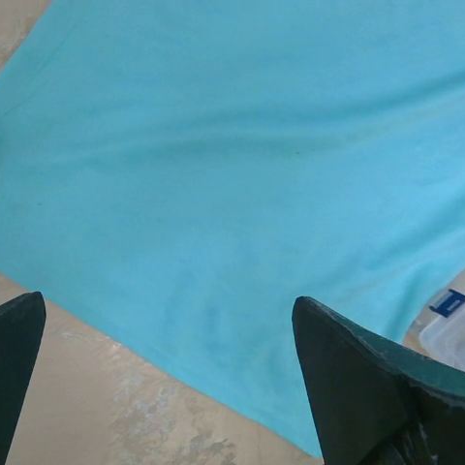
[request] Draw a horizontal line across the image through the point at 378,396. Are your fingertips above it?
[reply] yes
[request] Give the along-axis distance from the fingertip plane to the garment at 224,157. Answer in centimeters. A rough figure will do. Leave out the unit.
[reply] 21
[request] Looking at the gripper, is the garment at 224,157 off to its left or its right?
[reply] right
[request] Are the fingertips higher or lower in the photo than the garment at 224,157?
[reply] lower
